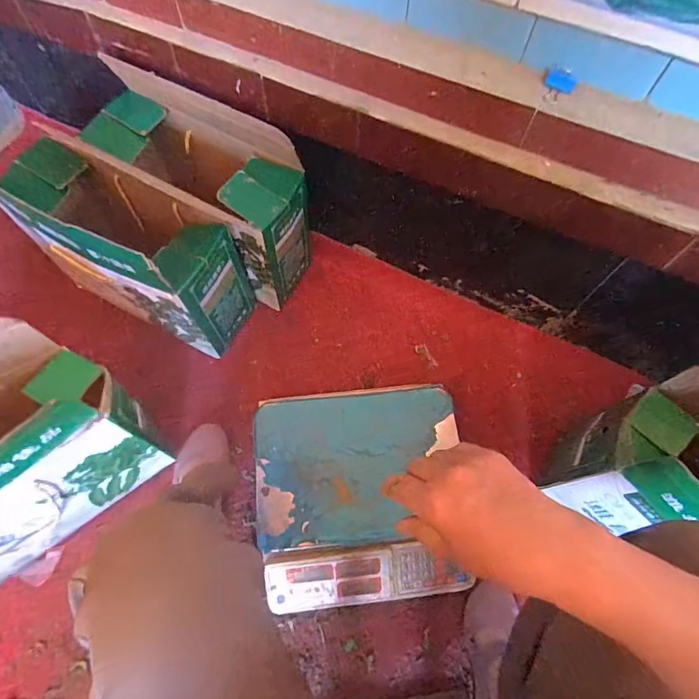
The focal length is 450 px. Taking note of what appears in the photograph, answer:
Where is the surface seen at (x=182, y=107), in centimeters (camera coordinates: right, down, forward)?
(-26.7, -38.7, 71.4)

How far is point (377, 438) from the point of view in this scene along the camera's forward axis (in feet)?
2.39

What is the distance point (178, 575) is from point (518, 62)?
624mm

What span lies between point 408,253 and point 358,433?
374mm

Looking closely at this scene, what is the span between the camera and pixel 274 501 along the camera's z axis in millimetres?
678

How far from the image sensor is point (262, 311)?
905 millimetres

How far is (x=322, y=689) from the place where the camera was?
0.66m

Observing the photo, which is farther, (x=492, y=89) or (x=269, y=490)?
(x=269, y=490)

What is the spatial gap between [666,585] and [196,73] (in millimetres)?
772

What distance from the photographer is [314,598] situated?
680 mm

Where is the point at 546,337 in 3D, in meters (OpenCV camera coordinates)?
(0.371, -0.022, 0.840)

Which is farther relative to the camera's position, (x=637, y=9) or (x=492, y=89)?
(x=492, y=89)

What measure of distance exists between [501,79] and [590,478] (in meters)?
0.53

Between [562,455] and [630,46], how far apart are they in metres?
0.61

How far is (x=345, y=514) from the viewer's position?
2.243 ft

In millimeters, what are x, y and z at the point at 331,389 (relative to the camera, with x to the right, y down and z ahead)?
(-35, 76, 858)

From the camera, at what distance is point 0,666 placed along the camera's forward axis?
2.149 ft

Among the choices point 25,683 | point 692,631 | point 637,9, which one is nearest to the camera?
point 692,631

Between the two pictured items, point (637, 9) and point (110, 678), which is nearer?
point (110, 678)

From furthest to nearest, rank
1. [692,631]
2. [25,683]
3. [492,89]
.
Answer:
[25,683]
[492,89]
[692,631]

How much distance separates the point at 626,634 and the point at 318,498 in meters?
0.49

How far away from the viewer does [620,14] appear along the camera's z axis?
17.43 inches

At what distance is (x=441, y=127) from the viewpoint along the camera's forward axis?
572mm
